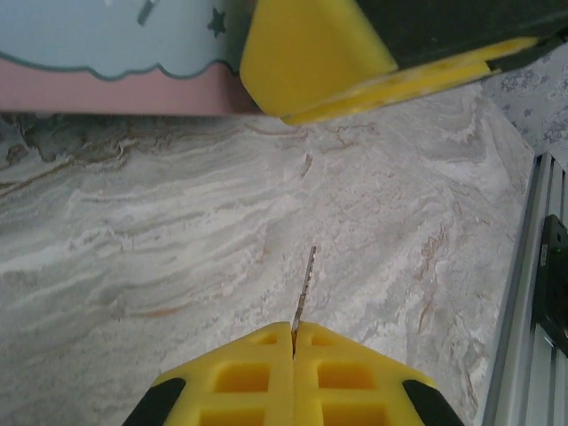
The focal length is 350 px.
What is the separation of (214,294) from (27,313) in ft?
0.236

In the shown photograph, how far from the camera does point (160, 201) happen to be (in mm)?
171

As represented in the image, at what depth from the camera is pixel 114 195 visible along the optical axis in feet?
0.523

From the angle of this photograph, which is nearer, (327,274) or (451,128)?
(327,274)

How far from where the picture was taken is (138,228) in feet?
0.522

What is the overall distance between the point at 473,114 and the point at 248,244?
42.8cm

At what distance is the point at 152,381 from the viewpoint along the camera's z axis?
134 millimetres

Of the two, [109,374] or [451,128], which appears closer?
[109,374]

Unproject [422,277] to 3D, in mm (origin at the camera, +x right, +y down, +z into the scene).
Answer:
(102, 47, 253)

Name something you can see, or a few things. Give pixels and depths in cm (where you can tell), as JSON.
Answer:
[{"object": "marble table", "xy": [160, 231], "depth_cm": 16.4}, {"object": "thin key", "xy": [305, 282]}]

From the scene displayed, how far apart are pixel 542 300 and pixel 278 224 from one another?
27.7cm

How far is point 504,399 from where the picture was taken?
244mm

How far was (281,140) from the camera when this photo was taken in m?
0.239

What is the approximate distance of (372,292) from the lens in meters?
0.219

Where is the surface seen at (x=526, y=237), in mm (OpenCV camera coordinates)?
(270, 27, 380)

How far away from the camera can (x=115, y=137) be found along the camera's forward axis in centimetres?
17.3

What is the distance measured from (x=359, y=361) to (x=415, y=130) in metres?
0.330

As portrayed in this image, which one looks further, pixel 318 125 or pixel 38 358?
pixel 318 125
